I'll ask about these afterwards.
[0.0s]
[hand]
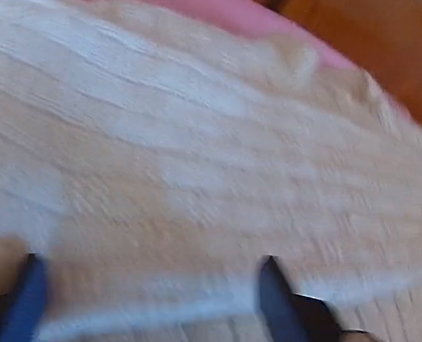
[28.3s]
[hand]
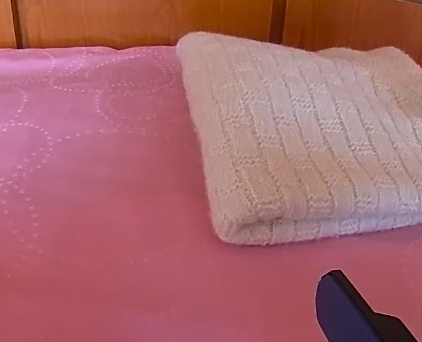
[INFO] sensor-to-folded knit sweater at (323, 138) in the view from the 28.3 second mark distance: 28.9 cm
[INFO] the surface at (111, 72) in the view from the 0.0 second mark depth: 14.7 cm
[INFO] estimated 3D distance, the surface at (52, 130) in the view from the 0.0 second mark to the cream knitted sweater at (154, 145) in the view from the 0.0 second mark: 3.8 cm
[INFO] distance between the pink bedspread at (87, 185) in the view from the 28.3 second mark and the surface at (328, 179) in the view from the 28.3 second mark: 17.7 cm
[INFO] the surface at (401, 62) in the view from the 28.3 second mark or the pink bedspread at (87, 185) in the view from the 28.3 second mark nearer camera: The pink bedspread at (87, 185) in the view from the 28.3 second mark
